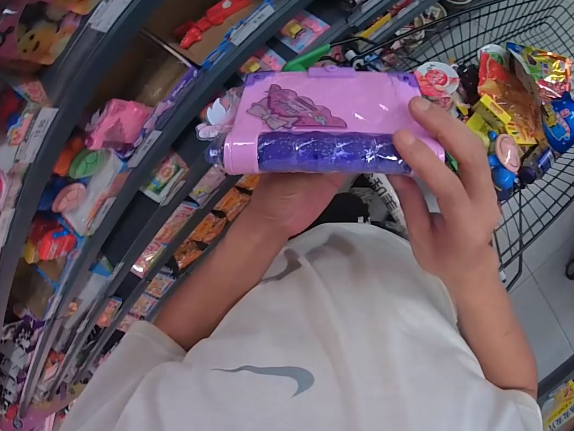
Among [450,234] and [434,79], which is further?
[434,79]

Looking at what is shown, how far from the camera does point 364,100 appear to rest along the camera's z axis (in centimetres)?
22.6

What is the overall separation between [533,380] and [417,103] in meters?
0.34

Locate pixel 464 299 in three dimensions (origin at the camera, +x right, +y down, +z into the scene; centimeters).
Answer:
(16.7, 7.5, 27.3)

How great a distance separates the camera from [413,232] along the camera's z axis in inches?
9.09

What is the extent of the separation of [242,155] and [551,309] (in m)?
1.50

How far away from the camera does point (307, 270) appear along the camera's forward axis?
1.098 feet

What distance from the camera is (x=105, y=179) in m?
0.67

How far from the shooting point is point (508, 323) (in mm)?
273

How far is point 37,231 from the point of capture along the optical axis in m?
0.64

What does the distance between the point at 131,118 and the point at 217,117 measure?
40.8 cm

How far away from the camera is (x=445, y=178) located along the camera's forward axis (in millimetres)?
178

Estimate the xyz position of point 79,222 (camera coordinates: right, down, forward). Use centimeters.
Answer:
(-50.0, 0.0, 68.8)

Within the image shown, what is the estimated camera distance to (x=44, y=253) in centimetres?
64.8

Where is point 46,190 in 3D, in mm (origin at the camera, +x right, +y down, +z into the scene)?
(-535, -76, 600)

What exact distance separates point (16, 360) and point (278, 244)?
125.0 centimetres

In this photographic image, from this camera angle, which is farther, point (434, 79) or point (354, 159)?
point (434, 79)

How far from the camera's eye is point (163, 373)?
0.20 meters

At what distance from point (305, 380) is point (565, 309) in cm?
147.2

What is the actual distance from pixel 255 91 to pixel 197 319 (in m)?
0.24
